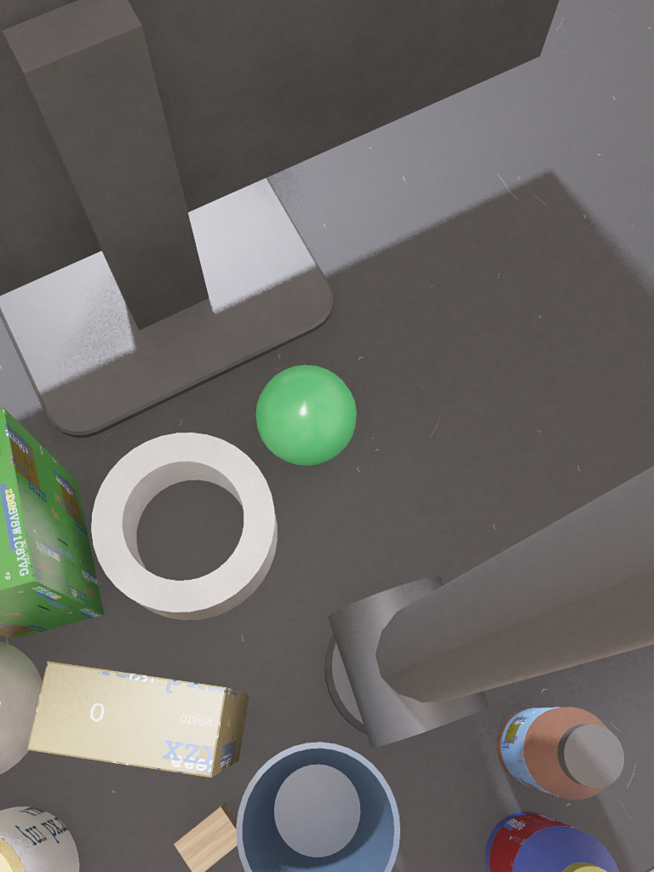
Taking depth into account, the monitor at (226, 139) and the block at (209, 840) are 411 millimeters apart.
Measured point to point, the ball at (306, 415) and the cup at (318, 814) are 246 millimeters apart.
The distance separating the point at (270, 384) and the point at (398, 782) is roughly 264 millimeters.
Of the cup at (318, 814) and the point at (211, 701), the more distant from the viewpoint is the cup at (318, 814).
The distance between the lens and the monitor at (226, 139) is 542 millimeters.
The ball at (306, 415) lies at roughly 570 millimeters from the camera.
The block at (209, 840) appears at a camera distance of 526 millimeters.
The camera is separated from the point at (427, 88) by 600 millimeters.
